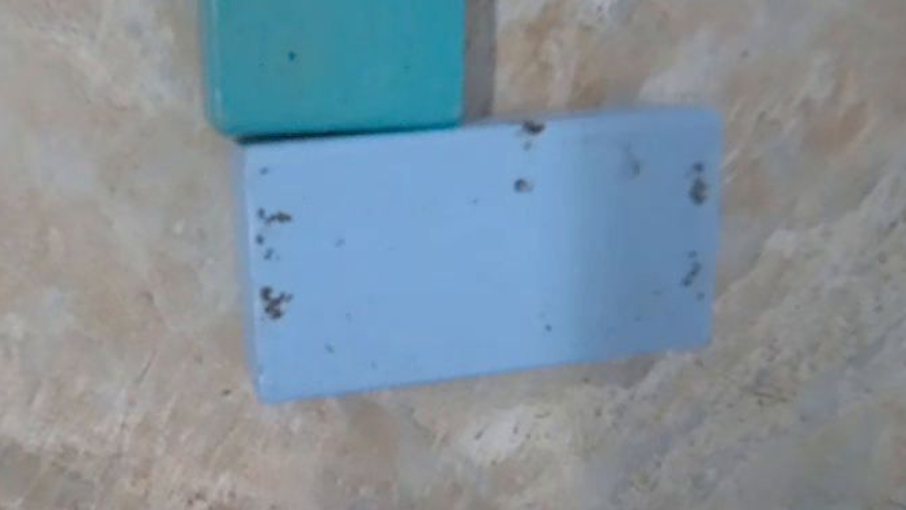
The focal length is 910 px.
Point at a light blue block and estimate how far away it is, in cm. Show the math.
Location: (475, 249)
Edges: (245, 274), (715, 230)
Size in pixels = sqrt((715 - 245)**2 + (274 - 230)**2) = 472 px
Physical size ~ 6.0 cm
Distance = focal length * physical size / size in pixels = 910 * 6.0 / 472 = 11.6 cm
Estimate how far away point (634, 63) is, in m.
0.125
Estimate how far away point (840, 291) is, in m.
0.141
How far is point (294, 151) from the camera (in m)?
0.104
